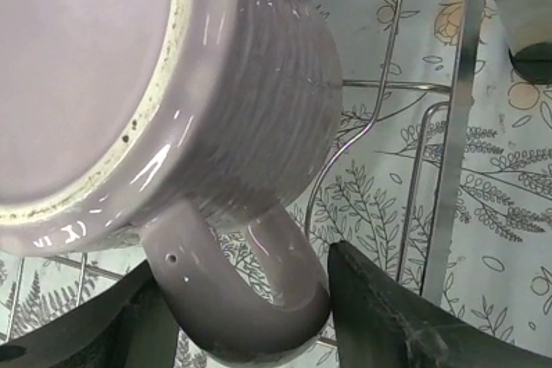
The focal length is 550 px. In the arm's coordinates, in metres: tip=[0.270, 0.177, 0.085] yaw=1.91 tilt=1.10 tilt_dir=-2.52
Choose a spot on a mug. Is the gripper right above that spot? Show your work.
Mug: pixel (76, 40)
Spot straight below the gripper: (257, 253)
Gap right in the picture: about -0.013 m
Gap up in the picture: about 0.043 m
Picture right, in the arm's axes = (cos(yaw), sin(yaw)) = (cos(1.91), sin(1.91)) = (-0.333, 0.943)
Picture up, in the arm's axes = (-sin(yaw), cos(yaw)) = (-0.943, -0.333)
Move = gap right * picture right + gap up * picture up = -0.013 * (-0.333, 0.943) + 0.043 * (-0.943, -0.333) = (-0.036, -0.027) m
Target = tip + move = (0.270, 0.177) + (-0.036, -0.027) = (0.234, 0.150) m
Distance to move = sqrt((-0.036)^2 + (-0.027)^2) = 0.045 m
Lined up (within 0.02 m)? 0.045 >= 0.02, so no
